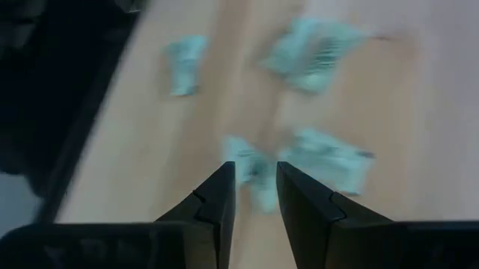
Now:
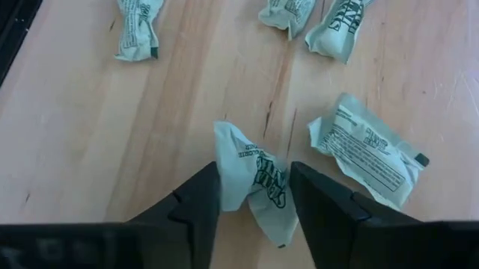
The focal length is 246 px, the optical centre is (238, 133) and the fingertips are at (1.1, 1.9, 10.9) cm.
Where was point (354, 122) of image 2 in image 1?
[313, 143]
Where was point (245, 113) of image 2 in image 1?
[250, 128]
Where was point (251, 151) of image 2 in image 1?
[250, 153]
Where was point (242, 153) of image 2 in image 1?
[244, 154]
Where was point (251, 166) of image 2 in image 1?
[248, 162]
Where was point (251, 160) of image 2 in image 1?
[248, 159]
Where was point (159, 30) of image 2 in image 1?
[198, 74]
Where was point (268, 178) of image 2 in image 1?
[259, 171]
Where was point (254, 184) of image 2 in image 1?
[251, 174]
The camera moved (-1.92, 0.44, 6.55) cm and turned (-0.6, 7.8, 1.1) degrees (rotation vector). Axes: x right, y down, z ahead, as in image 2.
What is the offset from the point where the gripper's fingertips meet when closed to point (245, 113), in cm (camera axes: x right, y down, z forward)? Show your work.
In image 1: (250, 128)
Lens distortion: small
With the camera's turn undone = (250, 128) rotated by (0.6, -7.8, -1.1) degrees = (216, 125)
Shift in x = 216 - 245 = -29 px
Pixels from centre = 216 - 238 = -22 px
Depth = (focal length * move right - pixels from centre * move ahead) / shift = (246 * (-1.92) - (-22) * 6.55) / (-29) = (-472.32 - (-144.1)) / (-29) = -328.22 / (-29) = 11.3 cm
Right of the camera = (x - centre x) * depth / focal length = (245 - 238) * 11.3 / 246 = 0.3 cm
Down from the camera = (y - centre y) * depth / focal length = (113 - 133) * 11.3 / 246 = -0.9 cm
From the fingertips = (right, down, depth) - fingertips = (0.3, -0.9, 11.3) - (1.1, 1.9, 10.9) = (-0.8, -2.8, 0.4) cm
Would closing now pinch that exact spot? no
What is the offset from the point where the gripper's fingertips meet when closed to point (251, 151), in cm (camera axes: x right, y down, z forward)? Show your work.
In image 1: (250, 153)
Lens distortion: small
With the camera's turn undone = (250, 153) rotated by (0.6, -7.8, -1.1) degrees = (217, 151)
Shift in x = 217 - 251 = -34 px
Pixels from centre = 217 - 238 = -21 px
Depth = (focal length * move right - pixels from centre * move ahead) / shift = (246 * (-1.92) - (-21) * 6.55) / (-34) = (-472.32 - (-137.55)) / (-34) = -334.77 / (-34) = 9.8 cm
Right of the camera = (x - centre x) * depth / focal length = (251 - 238) * 9.8 / 246 = 0.5 cm
Down from the camera = (y - centre y) * depth / focal length = (151 - 133) * 9.8 / 246 = 0.7 cm
From the fingertips = (right, down, depth) - fingertips = (0.5, 0.7, 9.8) - (1.1, 1.9, 10.9) = (-0.6, -1.2, -1.1) cm
Would closing now pinch that exact spot? maybe
